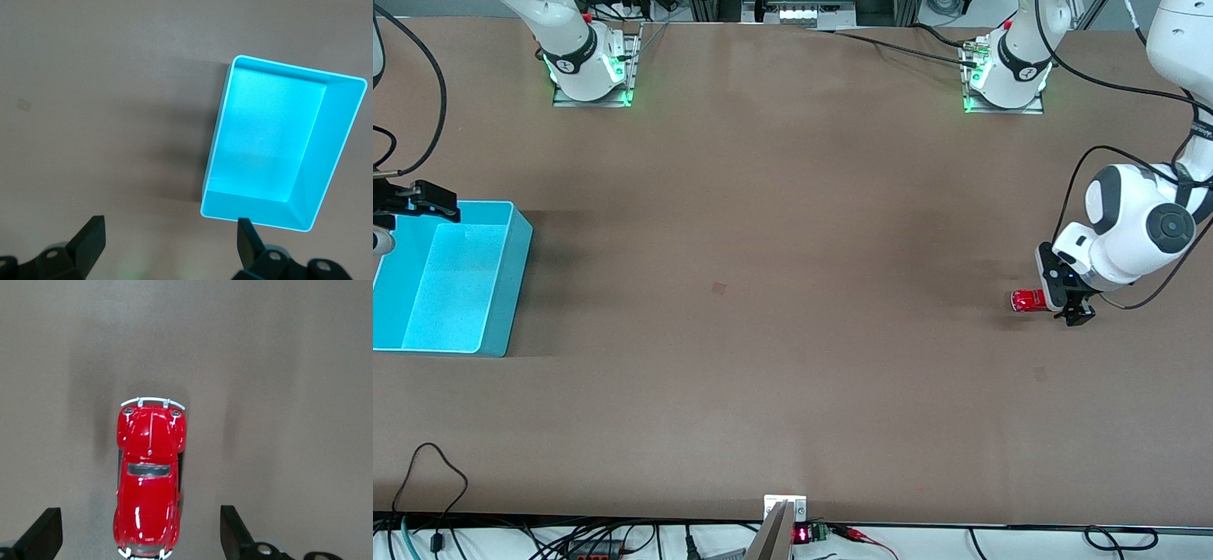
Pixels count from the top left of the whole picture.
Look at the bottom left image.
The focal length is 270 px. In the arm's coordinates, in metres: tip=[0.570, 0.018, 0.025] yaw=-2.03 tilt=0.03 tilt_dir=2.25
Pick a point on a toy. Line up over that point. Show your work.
Toy: pixel (148, 488)
Spot straight below the gripper: (142, 511)
Gap right in the image ≈ 0.004 m
Gap up in the image ≈ 0.019 m
Image right, in the arm's axes = (cos(yaw), sin(yaw)) = (cos(-2.03), sin(-2.03)) = (-0.443, -0.896)
Image up, in the arm's axes = (-sin(yaw), cos(yaw)) = (0.896, -0.443)
Move = gap right × image right + gap up × image up = 0.004 × (-0.443, -0.896) + 0.019 × (0.896, -0.443) = (0.015, -0.012) m
Target = tip + move = (0.570, 0.018) + (0.015, -0.012) = (0.585, 0.006) m
Distance to move = √(0.015² + (-0.012)²) = 0.019 m
Already lined up (within 0.02 m)? 0.019 < 0.02, so yes
